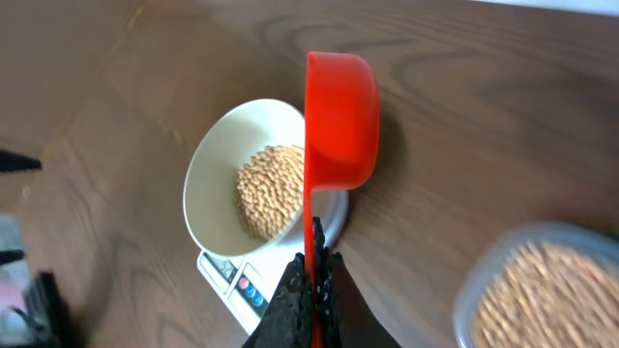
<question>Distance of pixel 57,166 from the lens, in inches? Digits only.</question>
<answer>31.1</answer>
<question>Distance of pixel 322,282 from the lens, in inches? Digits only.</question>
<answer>3.2</answer>
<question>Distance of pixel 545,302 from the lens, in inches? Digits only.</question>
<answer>8.0</answer>
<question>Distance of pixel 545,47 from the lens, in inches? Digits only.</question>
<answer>12.0</answer>
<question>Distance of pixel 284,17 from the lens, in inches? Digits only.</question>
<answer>20.4</answer>
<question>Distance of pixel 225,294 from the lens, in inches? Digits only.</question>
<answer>15.1</answer>
